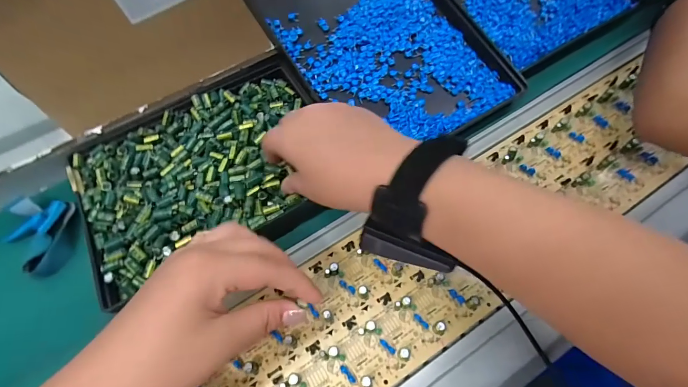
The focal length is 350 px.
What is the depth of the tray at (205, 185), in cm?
32.2
